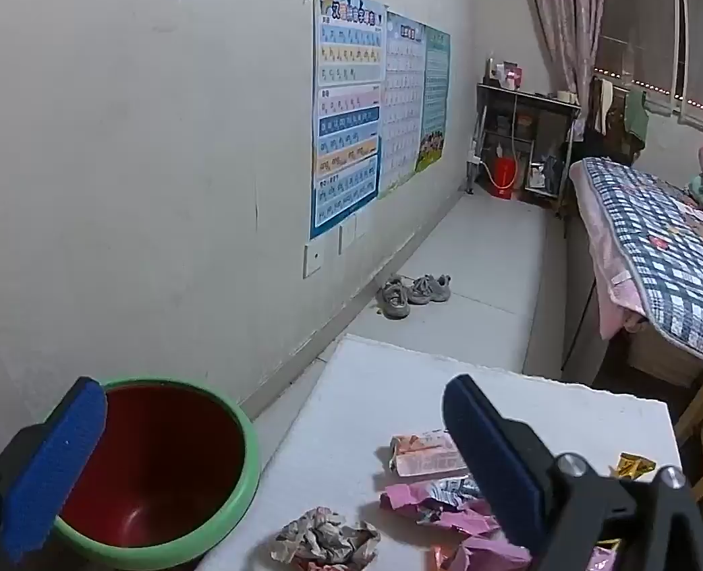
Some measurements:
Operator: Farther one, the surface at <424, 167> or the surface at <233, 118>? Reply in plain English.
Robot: Of the two, the surface at <424, 167> and the surface at <233, 118>, the farther is the surface at <424, 167>.
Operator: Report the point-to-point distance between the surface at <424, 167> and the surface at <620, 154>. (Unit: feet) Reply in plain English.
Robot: From the surface at <424, 167> to the surface at <620, 154> it is 5.8 ft.
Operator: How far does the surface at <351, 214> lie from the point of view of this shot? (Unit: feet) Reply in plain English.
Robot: The surface at <351, 214> sits 3.8 ft from the camera.
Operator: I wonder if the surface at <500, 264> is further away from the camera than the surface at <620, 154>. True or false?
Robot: False
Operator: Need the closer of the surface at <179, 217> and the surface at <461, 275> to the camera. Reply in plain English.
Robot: The nearer to the camera, of the surface at <179, 217> and the surface at <461, 275>, is the surface at <179, 217>.
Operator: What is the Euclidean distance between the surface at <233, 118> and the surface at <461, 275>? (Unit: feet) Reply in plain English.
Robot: The vector from the surface at <233, 118> to the surface at <461, 275> has a length of 4.2 ft.
